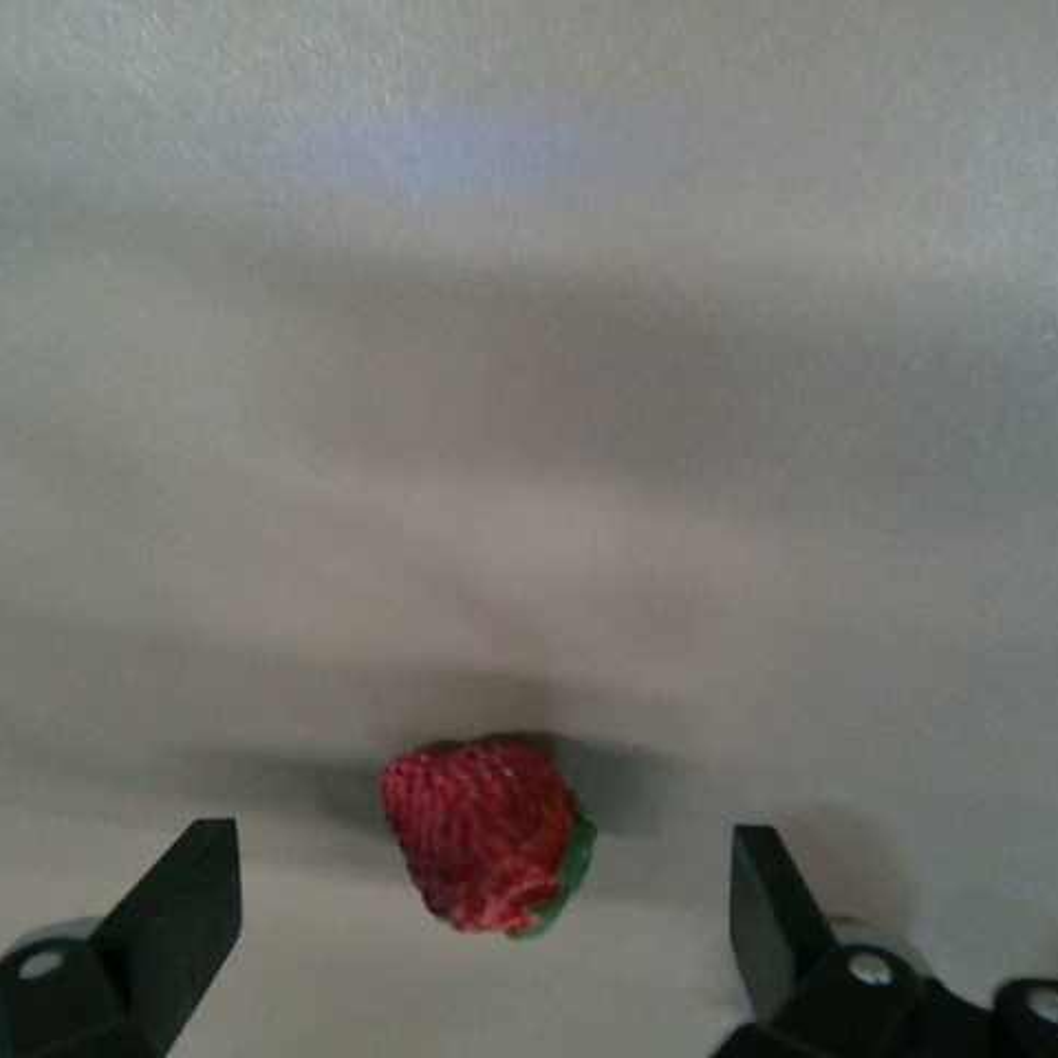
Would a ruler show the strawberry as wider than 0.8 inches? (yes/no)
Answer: yes
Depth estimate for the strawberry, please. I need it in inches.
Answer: Roughly 5.6 inches from the viewpoint.
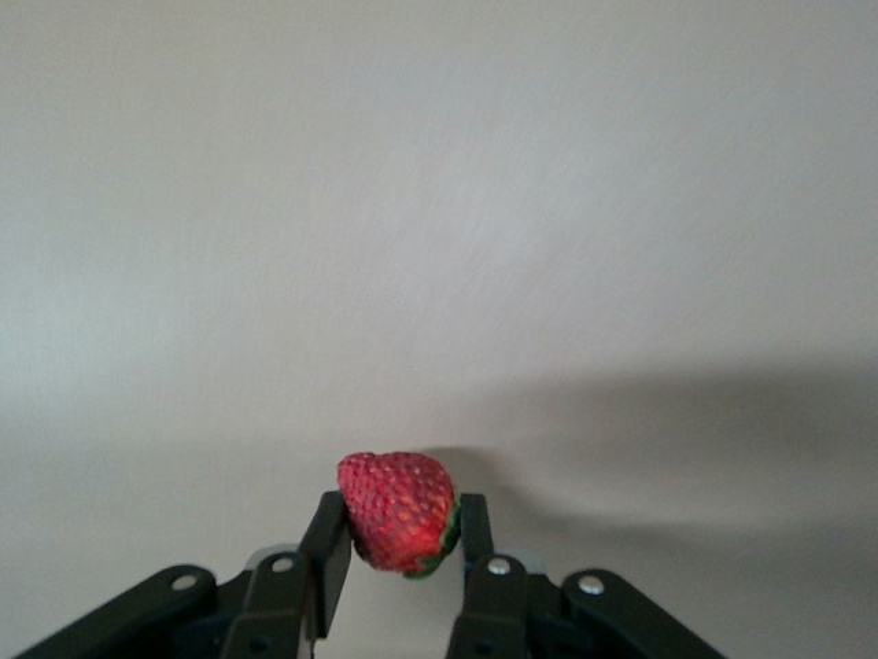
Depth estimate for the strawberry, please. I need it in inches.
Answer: Roughly 5.5 inches from the viewpoint.
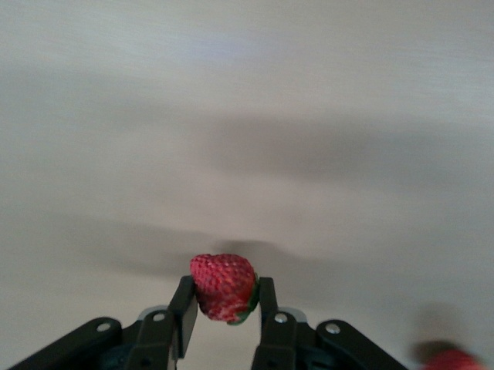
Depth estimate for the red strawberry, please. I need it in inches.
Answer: Roughly 5.5 inches from the viewpoint.
